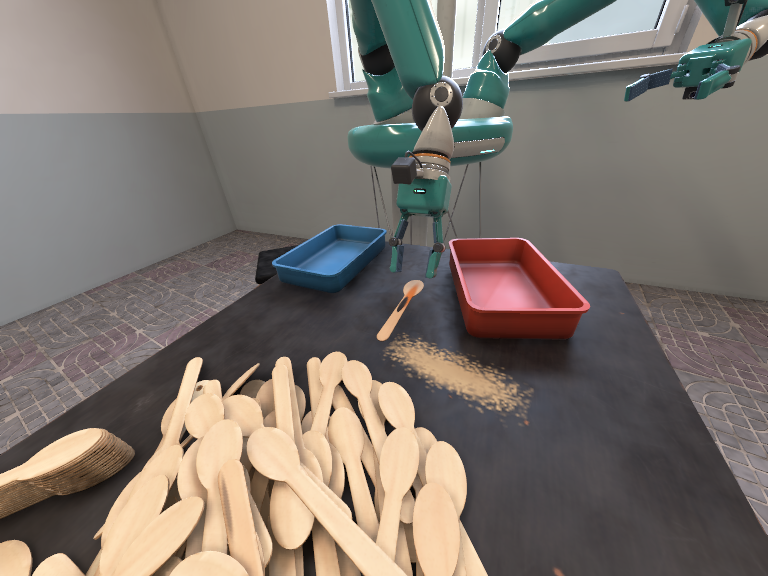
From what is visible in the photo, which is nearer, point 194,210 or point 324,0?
point 324,0

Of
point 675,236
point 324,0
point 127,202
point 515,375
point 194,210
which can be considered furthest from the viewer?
point 194,210

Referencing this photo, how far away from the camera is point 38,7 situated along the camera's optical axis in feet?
4.73

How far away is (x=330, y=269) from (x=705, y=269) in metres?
1.96

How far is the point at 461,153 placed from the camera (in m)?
0.76

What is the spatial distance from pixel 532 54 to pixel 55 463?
6.306ft

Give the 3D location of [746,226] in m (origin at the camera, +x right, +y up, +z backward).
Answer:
(1.681, 0.285, -1.247)

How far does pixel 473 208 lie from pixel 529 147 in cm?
42.0

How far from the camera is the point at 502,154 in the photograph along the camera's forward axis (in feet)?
4.90

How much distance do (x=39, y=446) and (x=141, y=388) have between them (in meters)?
0.08

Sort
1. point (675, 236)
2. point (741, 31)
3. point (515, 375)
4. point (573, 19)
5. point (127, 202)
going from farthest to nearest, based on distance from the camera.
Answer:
point (127, 202), point (675, 236), point (573, 19), point (741, 31), point (515, 375)

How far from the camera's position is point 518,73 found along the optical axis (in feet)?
4.13

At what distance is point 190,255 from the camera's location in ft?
7.32

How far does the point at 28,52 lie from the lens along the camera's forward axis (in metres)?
1.44

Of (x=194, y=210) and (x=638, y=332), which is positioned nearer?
(x=638, y=332)

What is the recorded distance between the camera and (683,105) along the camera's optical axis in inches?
44.98

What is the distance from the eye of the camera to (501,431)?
0.793 ft

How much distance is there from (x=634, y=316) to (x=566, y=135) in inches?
54.72

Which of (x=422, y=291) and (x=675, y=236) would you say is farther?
(x=675, y=236)

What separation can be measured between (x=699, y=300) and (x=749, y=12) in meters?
1.44

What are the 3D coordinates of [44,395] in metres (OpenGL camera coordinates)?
(-1.372, -0.434, -1.087)

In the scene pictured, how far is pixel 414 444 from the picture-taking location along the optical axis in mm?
224

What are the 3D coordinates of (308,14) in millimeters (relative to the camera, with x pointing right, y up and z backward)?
(-431, 1561, -1535)
